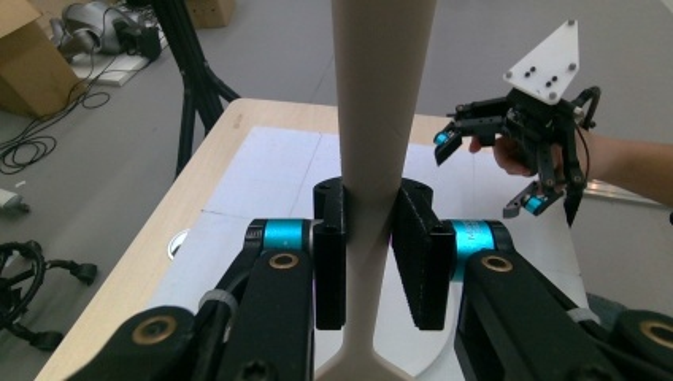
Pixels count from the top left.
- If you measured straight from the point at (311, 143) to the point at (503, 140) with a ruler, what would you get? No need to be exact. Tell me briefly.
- Roughly 30 centimetres in a straight line.
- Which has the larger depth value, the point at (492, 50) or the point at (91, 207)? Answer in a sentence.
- The point at (492, 50) is further away.
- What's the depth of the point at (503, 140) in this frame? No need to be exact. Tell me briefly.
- 41 centimetres.
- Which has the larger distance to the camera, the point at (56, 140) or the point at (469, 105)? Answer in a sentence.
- The point at (56, 140) is farther.
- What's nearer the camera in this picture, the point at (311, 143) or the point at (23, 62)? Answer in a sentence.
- That's the point at (311, 143).
